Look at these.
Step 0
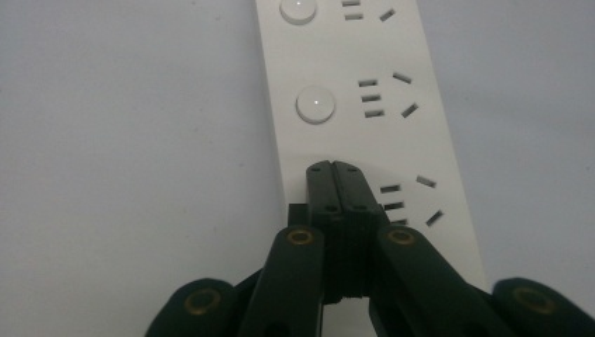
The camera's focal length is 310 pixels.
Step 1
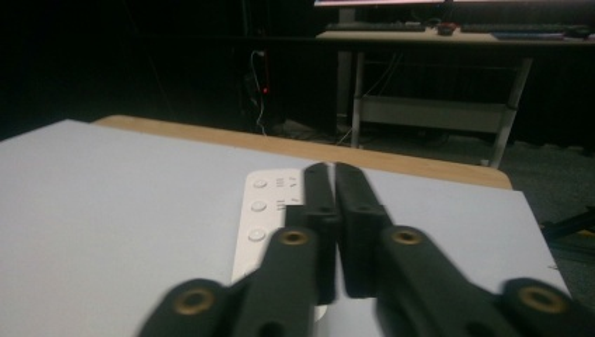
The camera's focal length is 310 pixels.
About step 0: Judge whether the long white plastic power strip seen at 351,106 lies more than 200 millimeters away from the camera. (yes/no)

No.

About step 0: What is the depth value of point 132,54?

~152 millimeters.

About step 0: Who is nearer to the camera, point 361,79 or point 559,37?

Point 361,79.

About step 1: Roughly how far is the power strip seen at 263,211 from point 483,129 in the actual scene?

~1797 millimeters.

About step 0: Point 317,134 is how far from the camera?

~118 millimeters.

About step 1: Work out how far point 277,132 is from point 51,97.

~1493 millimeters.

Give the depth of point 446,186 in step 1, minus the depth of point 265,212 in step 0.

251 millimeters.

